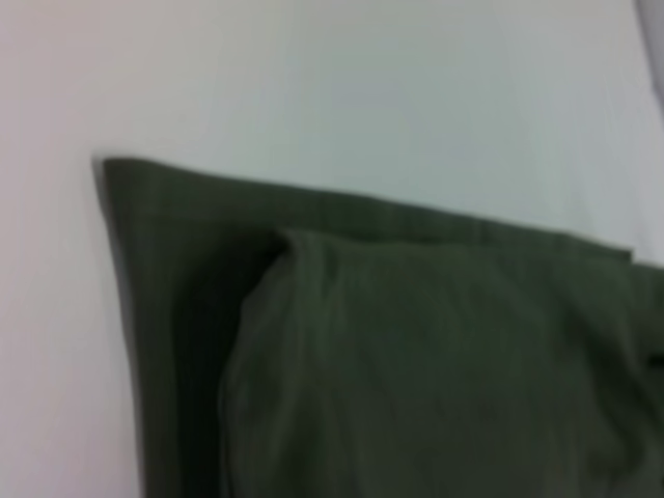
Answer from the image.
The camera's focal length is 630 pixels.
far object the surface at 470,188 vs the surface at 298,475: surface at 470,188
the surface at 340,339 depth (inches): 10.2
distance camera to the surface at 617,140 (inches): 26.3
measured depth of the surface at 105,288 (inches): 7.8
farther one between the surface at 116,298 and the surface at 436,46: surface at 436,46
